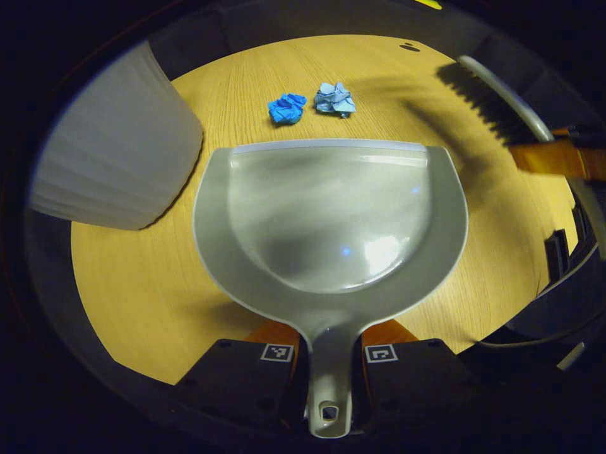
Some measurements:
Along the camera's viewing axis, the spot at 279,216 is 16cm out.
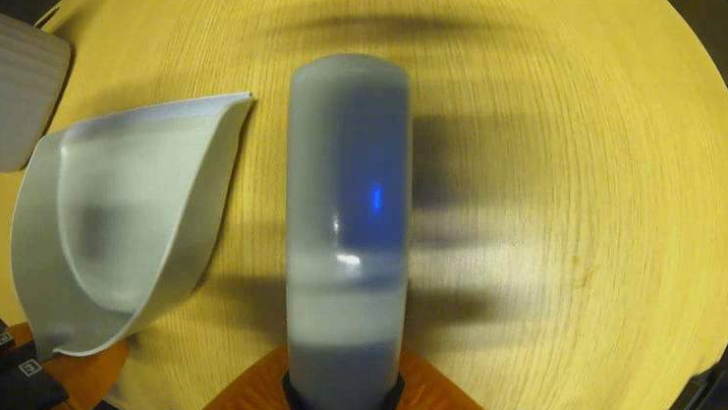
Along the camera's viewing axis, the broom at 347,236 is 8cm out.
